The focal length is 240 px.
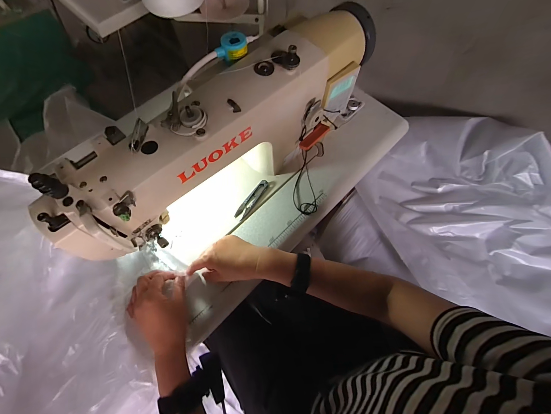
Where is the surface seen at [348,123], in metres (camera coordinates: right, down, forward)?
(0.182, -0.209, 0.608)

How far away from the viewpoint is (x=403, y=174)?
848mm

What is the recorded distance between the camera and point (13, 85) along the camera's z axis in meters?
1.69

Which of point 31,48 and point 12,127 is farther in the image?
point 31,48

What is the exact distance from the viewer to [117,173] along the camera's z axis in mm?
294

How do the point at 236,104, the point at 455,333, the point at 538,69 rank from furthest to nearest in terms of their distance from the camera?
the point at 538,69, the point at 236,104, the point at 455,333

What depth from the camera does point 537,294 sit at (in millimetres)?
695

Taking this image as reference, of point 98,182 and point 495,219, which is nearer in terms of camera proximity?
point 98,182

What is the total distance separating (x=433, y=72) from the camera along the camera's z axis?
78.1 centimetres

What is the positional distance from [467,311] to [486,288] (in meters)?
0.53

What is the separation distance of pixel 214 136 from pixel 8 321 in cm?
43.6

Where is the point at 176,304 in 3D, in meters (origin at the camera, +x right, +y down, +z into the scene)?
(-0.162, 0.160, 0.396)

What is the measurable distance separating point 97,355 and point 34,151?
1.32 metres

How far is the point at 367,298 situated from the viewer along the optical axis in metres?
0.38

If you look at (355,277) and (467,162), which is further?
(467,162)

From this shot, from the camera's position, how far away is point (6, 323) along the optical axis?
14.78 inches

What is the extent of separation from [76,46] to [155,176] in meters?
2.33

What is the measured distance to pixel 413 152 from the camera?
0.79 metres

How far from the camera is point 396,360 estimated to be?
12.69 inches

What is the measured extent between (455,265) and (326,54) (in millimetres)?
640

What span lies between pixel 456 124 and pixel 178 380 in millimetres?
920

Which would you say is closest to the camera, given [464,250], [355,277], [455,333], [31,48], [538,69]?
[455,333]

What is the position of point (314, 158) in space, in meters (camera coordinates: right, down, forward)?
(0.091, -0.112, 0.563)
